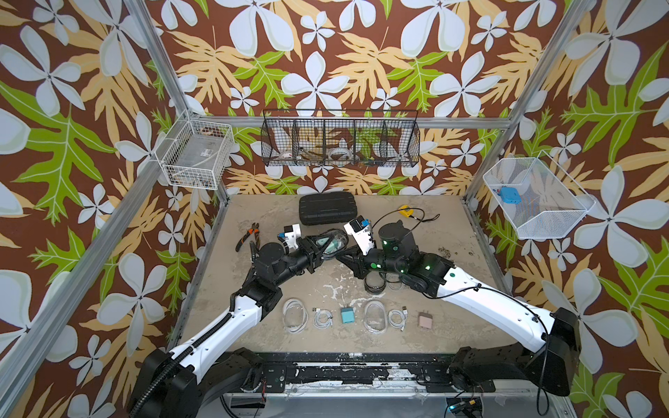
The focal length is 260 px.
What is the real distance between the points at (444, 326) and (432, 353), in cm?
10.0
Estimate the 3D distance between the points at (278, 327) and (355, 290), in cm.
29.4
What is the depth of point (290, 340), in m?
0.83
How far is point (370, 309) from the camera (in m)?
0.89
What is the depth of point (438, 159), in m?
1.11
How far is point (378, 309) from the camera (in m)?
0.89
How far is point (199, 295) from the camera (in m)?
0.94
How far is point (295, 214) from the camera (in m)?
1.16
